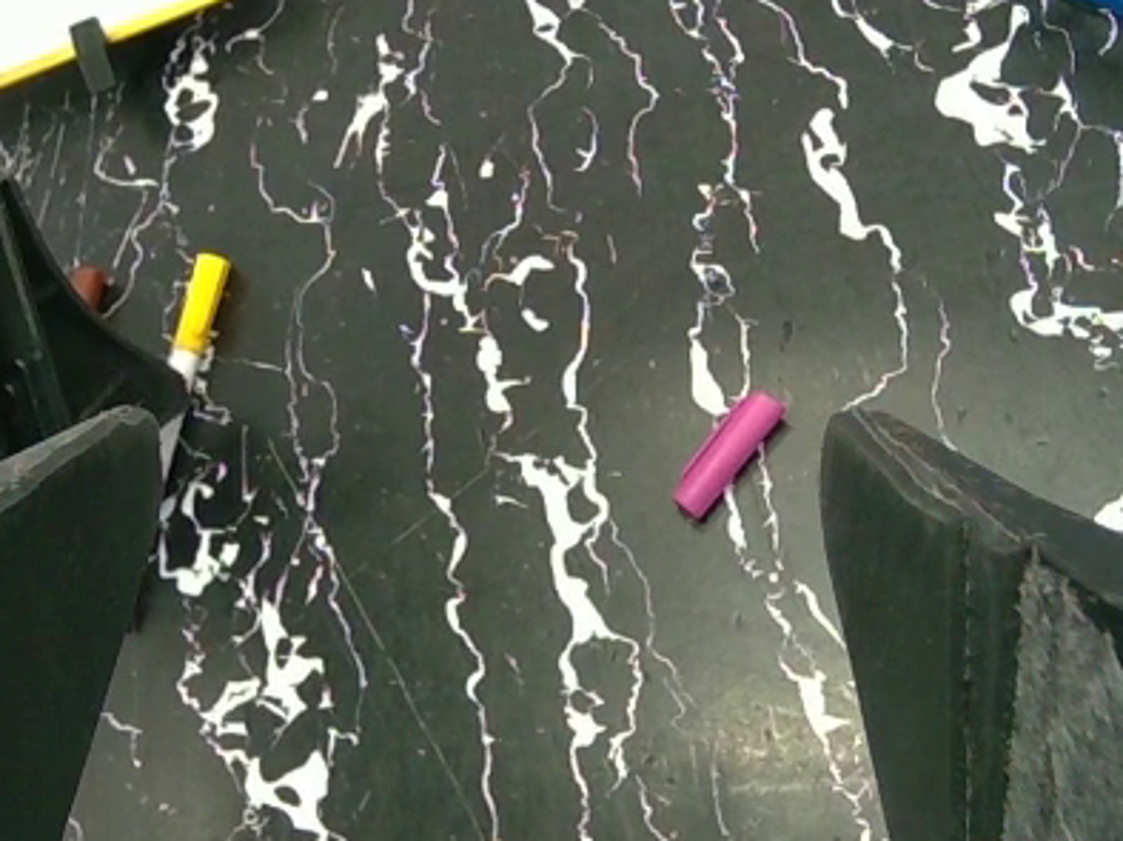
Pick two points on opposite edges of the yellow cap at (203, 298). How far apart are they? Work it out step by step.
True span ≈ 3.7 cm
Opposite edges: (189, 349), (215, 256)
Span in the image = sqrt((215 - 189)^2 + (349 - 256)^2) = 97 px
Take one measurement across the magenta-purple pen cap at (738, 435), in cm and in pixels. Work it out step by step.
True span ≈ 4.1 cm
Opposite edges: (682, 506), (769, 397)
Span in the image = sqrt((769 - 682)^2 + (506 - 397)^2) = 139 px
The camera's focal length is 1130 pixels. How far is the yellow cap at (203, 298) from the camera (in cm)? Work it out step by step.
Depth = focal length * true span / span in the image = 1130 * 3.7 / 97 = 43.1 cm
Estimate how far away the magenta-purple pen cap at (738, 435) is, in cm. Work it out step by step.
Depth = focal length * true span / span in the image = 1130 * 4.1 / 139 = 33.3 cm
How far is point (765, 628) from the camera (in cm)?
31.3
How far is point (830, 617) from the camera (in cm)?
30.9
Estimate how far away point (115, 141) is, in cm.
48.6
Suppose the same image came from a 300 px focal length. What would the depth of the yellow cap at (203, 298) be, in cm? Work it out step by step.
Depth = focal length * true span / span in the image = 300 * 3.7 / 97 = 11.4 cm
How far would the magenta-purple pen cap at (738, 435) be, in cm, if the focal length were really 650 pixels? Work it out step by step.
Depth = focal length * true span / span in the image = 650 * 4.1 / 139 = 19.2 cm
